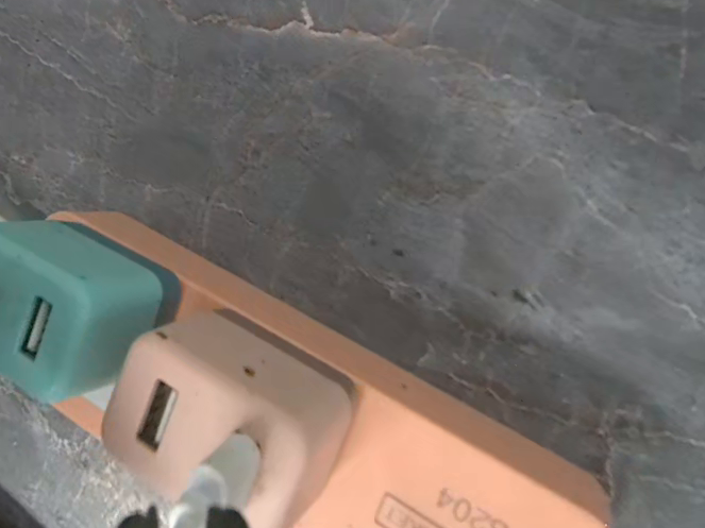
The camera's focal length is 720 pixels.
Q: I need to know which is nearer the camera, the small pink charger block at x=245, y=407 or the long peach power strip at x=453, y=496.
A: the small pink charger block
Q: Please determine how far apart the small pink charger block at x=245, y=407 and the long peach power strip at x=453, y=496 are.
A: about 5.6 centimeters
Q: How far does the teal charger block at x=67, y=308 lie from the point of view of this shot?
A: about 15.2 centimeters
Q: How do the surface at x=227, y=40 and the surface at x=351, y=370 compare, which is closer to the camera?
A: the surface at x=351, y=370
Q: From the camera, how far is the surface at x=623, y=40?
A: about 19.1 centimeters
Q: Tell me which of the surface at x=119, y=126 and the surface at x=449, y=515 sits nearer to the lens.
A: the surface at x=449, y=515
